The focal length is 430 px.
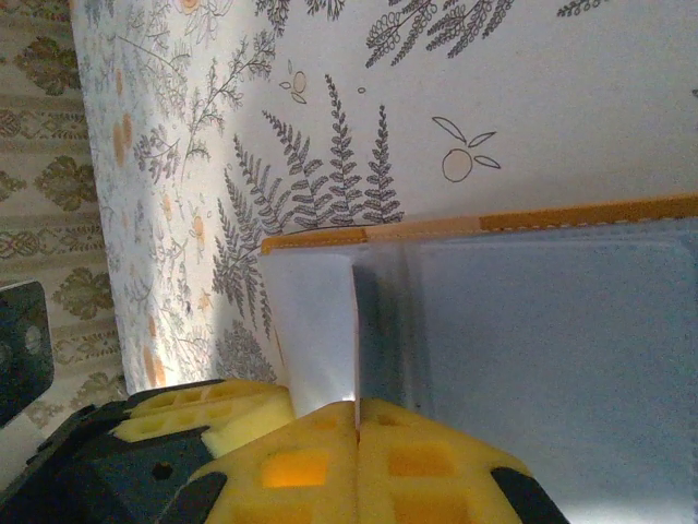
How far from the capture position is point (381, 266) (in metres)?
0.12

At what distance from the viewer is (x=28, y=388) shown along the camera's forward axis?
148 mm

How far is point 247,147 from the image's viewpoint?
18.3 centimetres

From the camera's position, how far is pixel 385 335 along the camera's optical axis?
12.3 centimetres

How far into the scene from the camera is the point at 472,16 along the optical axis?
0.09 meters

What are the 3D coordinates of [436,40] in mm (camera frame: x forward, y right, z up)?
(101, 20, 52)

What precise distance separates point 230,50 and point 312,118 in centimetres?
7.0

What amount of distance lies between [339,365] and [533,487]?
85mm

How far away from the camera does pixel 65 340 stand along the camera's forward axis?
1.762ft

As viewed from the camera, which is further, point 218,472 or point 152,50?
point 152,50

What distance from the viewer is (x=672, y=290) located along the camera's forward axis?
6.9 centimetres

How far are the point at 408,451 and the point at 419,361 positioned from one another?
4.5 cm

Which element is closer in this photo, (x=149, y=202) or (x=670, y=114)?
(x=670, y=114)

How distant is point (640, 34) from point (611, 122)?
0.01 m

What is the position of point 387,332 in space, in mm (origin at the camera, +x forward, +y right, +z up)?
(123, 10, -20)

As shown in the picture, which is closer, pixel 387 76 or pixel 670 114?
pixel 670 114

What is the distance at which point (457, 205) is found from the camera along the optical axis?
0.10m

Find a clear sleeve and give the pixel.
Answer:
(524,328)
